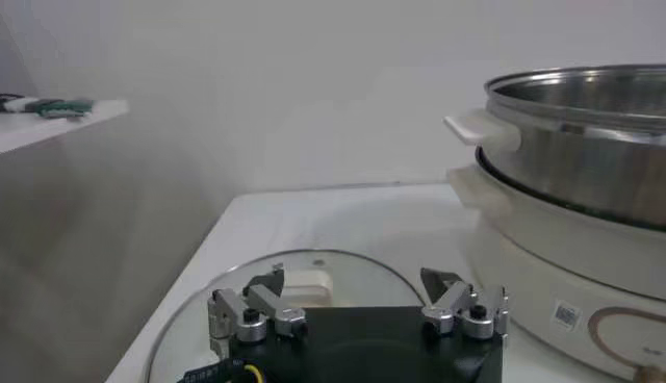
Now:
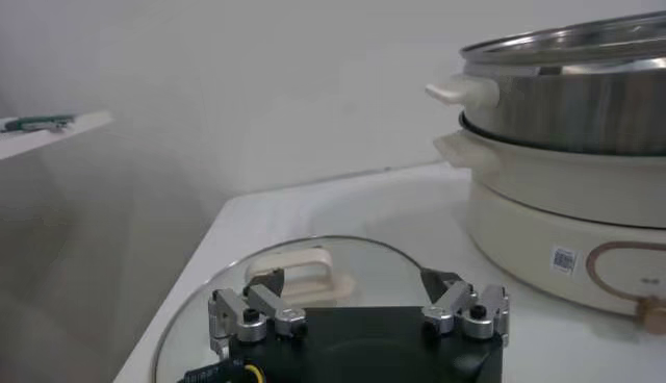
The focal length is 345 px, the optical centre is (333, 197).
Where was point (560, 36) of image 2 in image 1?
[590, 76]
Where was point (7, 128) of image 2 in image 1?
[26, 109]
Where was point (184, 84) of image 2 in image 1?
[204, 80]
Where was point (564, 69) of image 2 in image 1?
[587, 129]
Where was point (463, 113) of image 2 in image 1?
[480, 149]
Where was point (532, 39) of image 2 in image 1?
[561, 75]
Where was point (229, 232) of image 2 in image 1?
[233, 233]
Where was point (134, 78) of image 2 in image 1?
[155, 69]
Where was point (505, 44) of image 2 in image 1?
[532, 78]
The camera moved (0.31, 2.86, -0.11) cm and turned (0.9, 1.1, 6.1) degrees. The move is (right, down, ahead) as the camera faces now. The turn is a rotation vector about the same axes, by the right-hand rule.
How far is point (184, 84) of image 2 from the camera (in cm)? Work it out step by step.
Same point in image 1: (204, 80)
Lens distortion: small
Without the rotation = (204, 80) rotated by (-0.9, -1.1, -6.1) degrees = (186, 100)
Shift in y = 100 - 84 = 16 px
Pixels from centre = 100 - 197 = -97 px
Depth = (focal length * move down - pixels from centre * move ahead) / shift = (345 * 2.86 - (-97) * (-0.11)) / 16 = (986.7 - 10.67) / 16 = 976.03 / 16 = 61.0 cm
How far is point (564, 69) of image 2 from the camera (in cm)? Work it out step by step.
Same point in image 1: (587, 129)
Lens distortion: small
Without the rotation = (587, 129) rotated by (-0.9, -1.1, -6.1) degrees = (568, 110)
Shift in y = 110 - 69 = 41 px
Pixels from centre = 110 - 197 = -87 px
Depth = (focal length * move down - pixels from centre * move ahead) / shift = (345 * 2.86 - (-87) * (-0.11)) / 41 = (986.7 - 9.57) / 41 = 977.13 / 41 = 23.8 cm
